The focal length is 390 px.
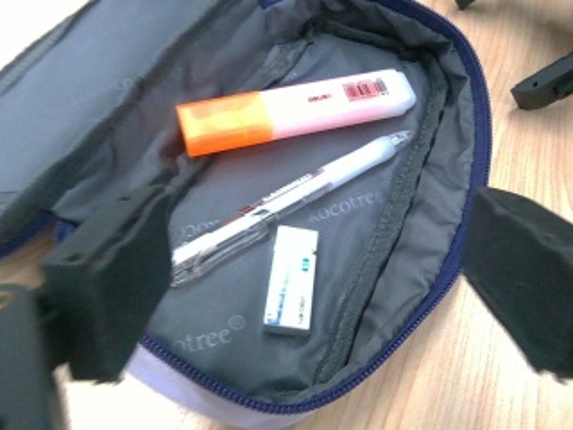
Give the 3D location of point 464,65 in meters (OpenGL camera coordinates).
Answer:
(0.088, 0.074, -0.190)

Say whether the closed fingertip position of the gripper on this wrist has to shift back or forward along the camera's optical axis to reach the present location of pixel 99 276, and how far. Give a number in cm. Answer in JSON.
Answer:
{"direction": "back", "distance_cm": 4.1}

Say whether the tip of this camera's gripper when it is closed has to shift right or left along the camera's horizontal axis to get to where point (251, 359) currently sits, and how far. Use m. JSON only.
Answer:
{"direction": "left", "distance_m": 0.025}

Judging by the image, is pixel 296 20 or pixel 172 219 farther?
pixel 296 20

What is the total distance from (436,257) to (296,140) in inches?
3.50

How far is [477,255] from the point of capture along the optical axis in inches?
3.71

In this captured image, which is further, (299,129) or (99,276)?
(299,129)

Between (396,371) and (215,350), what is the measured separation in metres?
0.073

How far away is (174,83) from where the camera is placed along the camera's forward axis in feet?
0.607

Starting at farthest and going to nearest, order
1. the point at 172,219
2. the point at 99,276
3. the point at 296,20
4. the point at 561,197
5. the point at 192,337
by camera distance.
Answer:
1. the point at 296,20
2. the point at 561,197
3. the point at 172,219
4. the point at 192,337
5. the point at 99,276

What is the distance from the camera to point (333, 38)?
0.237 metres

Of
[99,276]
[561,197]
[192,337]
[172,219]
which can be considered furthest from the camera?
[561,197]

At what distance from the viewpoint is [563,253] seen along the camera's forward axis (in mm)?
69

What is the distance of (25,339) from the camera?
61 mm

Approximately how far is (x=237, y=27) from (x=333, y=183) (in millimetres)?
101

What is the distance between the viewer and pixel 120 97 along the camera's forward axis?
0.537ft

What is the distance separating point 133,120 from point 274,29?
0.346ft

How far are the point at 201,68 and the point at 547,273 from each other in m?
0.175

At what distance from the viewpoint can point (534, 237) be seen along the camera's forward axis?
0.246 feet

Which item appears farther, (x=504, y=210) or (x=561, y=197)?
(x=561, y=197)

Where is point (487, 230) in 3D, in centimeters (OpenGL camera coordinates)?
(4.7, -0.4, -9.0)

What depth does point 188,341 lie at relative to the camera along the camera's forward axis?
0.487 ft

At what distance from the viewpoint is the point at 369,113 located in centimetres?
19.4

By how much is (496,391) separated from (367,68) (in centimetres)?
17.5

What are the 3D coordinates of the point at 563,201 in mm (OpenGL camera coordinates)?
(145, 7, -199)

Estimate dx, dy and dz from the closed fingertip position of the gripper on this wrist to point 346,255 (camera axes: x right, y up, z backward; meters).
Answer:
(0.014, -0.015, -0.056)

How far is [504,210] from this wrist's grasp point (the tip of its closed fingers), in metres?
0.045
